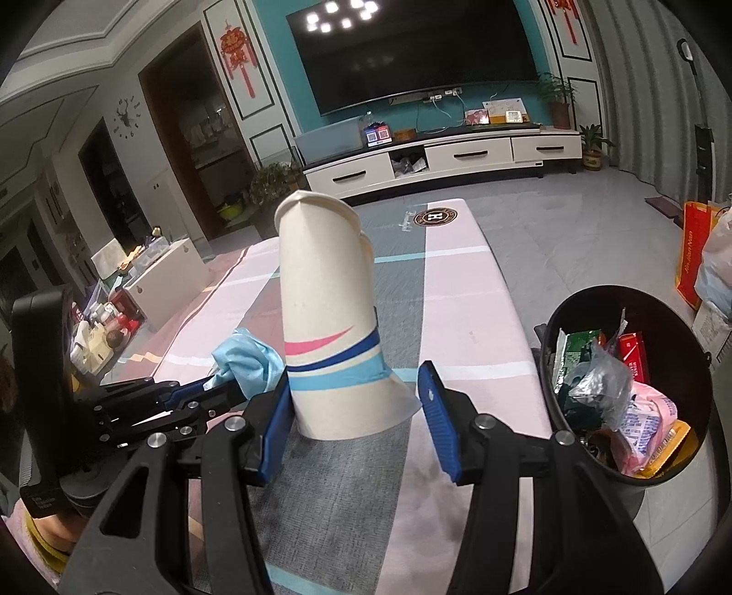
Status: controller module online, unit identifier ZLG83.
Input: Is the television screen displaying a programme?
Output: No, the screen is dark and shows only reflections of lights.
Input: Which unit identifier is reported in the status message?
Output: ZLG83
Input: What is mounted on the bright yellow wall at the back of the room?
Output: The wall is teal rather than yellow, and a large television is mounted on it.
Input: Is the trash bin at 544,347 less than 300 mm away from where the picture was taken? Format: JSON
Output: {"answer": true}
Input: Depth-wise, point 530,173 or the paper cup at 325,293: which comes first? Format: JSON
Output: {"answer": "paper cup at 325,293"}
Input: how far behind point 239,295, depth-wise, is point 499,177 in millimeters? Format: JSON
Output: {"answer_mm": 1196}
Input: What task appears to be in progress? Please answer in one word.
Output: Cleaning
